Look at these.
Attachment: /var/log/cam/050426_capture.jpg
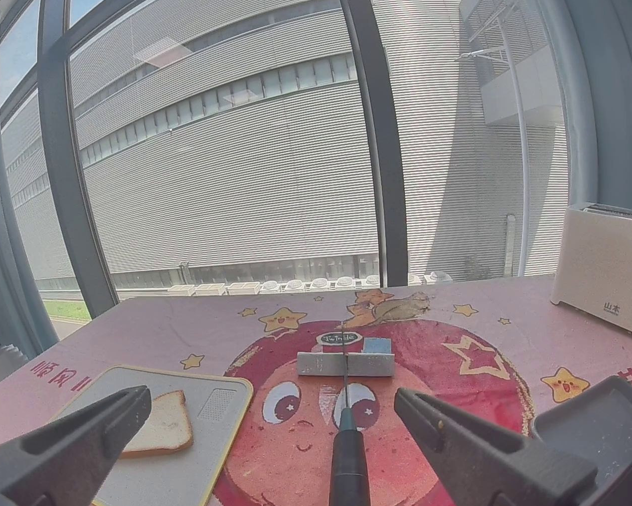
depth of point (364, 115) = 811 mm
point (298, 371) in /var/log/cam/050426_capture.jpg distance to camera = 305 mm
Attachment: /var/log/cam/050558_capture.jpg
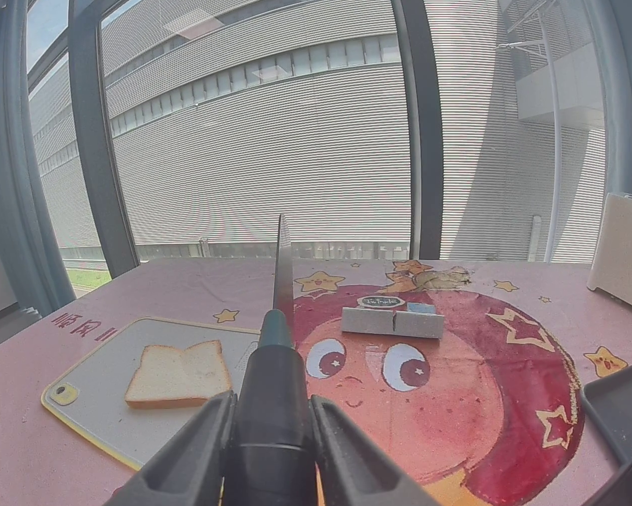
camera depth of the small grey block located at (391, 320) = 290 mm
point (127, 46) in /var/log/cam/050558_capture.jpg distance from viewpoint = 874 mm
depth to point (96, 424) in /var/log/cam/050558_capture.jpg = 156 mm
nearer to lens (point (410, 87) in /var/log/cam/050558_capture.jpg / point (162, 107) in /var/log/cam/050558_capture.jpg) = point (410, 87) in /var/log/cam/050558_capture.jpg
